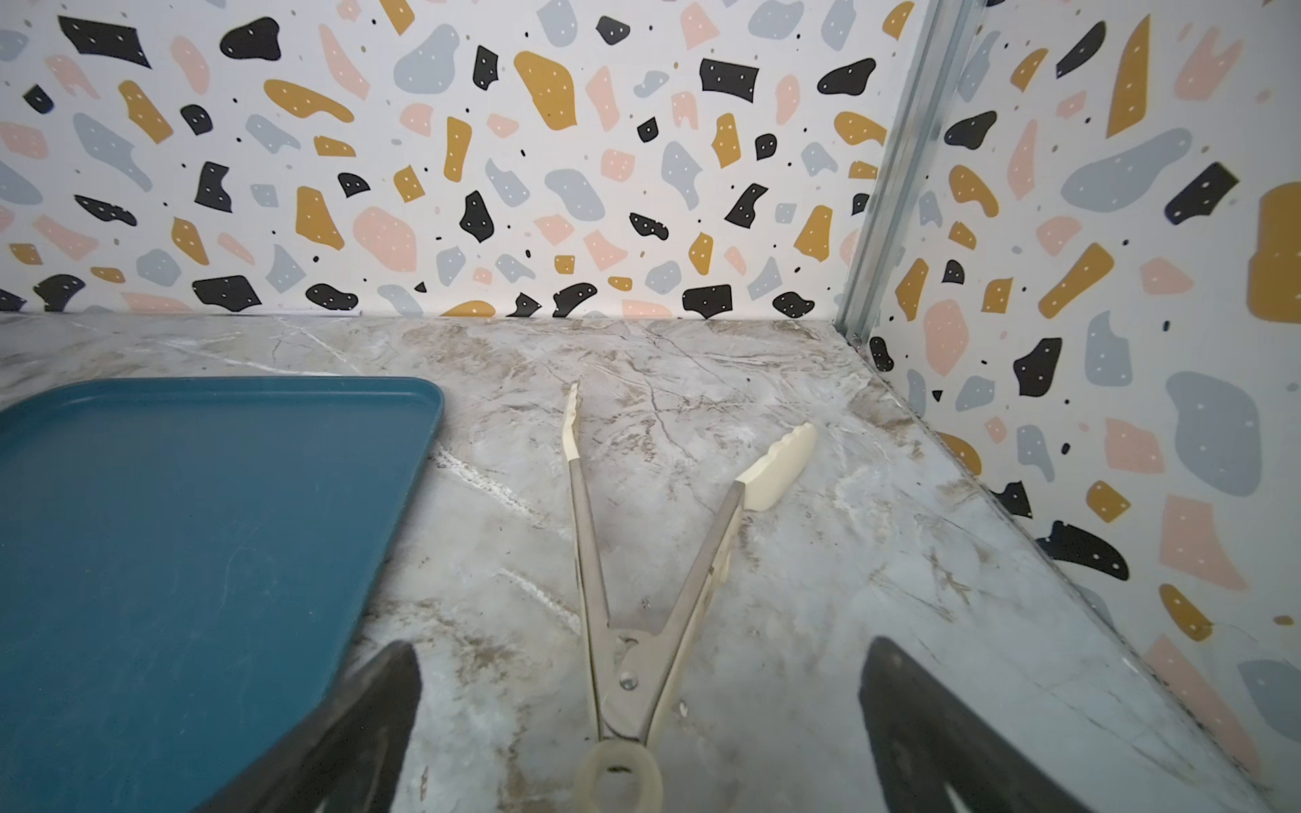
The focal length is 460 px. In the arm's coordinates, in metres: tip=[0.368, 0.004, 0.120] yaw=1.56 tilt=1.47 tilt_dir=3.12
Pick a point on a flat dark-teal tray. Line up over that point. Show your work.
Flat dark-teal tray: at (176, 527)
Where the gripper would land: (632, 780)
Offset right in the picture: about -0.235 m
Offset up in the picture: about 0.111 m
Picture right, in the arm's axes = (cos(yaw), sin(yaw)) = (cos(1.56), sin(1.56)) = (0.011, 1.000)
Picture up, in the arm's axes = (-sin(yaw), cos(yaw)) = (-1.000, 0.011)
Move = offset right * picture right + offset up * picture up = -0.235 * (0.011, 1.000) + 0.111 * (-1.000, 0.011) = (-0.114, -0.234) m
Target = tip + move = (0.368, 0.004) + (-0.114, -0.234) = (0.254, -0.230) m
Distance to move = sqrt((-0.114)^2 + (-0.234)^2) = 0.260 m
Lined up before moving (within 0.02 m)? 0.260 >= 0.02, so no
